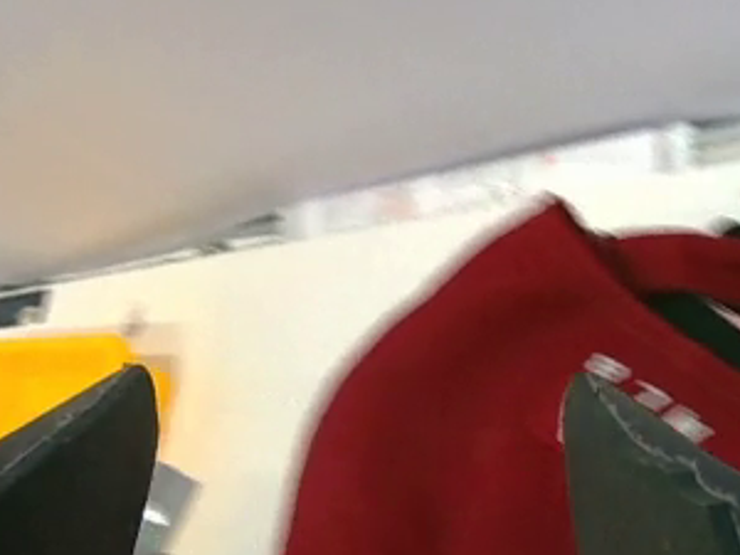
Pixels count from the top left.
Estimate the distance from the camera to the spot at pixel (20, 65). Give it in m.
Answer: 0.589 meters
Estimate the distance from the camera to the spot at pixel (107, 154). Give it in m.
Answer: 0.690 meters
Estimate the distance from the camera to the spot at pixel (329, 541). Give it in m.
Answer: 0.224 meters
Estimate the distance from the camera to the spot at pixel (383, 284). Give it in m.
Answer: 0.628 meters
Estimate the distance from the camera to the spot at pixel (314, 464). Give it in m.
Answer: 0.236 meters
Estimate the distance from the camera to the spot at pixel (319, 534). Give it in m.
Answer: 0.228 meters
